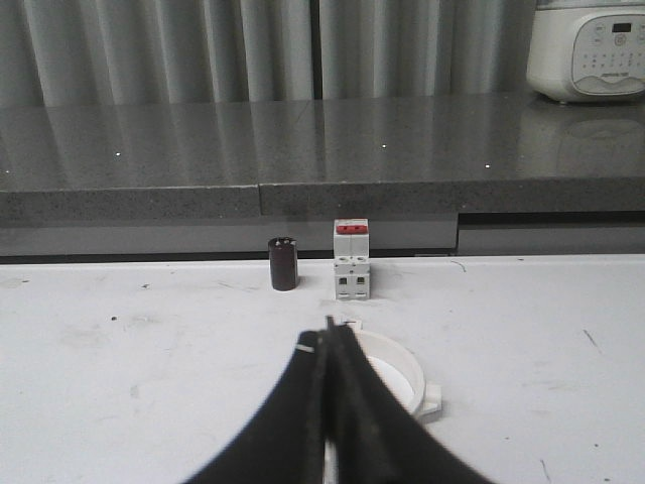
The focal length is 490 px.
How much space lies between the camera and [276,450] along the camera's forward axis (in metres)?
0.068

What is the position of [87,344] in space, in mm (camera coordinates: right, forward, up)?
(-213, 458, -104)

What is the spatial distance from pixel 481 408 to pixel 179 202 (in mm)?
384

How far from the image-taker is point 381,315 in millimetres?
481

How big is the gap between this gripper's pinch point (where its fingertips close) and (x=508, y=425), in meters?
0.284

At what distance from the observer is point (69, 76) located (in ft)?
3.936

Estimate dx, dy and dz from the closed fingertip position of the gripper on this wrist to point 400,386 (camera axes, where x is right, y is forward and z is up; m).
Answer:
(0.060, 0.272, -0.090)

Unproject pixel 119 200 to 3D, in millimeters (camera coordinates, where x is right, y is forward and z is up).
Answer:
(-231, 575, 35)

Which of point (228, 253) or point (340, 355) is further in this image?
point (228, 253)

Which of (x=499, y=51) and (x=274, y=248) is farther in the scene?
(x=499, y=51)

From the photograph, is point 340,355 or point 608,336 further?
point 608,336

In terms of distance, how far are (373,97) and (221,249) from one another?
0.687 meters

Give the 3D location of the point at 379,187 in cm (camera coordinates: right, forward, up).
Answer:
(6.7, 55.4, 4.8)

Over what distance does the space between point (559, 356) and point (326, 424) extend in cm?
39.2

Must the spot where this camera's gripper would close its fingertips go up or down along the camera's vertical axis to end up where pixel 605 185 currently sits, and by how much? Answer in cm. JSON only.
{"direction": "up", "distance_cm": 8.0}

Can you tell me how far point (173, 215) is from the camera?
580mm

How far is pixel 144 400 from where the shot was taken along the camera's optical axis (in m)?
0.386

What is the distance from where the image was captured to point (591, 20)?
32.77 inches

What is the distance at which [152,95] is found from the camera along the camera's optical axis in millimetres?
1224

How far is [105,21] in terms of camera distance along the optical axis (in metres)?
1.114

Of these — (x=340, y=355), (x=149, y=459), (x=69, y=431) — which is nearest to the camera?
(x=340, y=355)

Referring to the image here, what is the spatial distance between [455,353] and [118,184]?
16.50 inches

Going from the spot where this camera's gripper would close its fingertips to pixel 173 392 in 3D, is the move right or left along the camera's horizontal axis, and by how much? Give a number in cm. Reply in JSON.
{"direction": "left", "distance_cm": 11.8}

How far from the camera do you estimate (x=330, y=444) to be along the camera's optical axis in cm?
9.1

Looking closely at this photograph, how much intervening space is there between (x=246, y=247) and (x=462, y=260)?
0.257 metres

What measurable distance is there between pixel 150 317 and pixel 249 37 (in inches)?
31.71

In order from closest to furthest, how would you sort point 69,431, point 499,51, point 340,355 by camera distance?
point 340,355
point 69,431
point 499,51
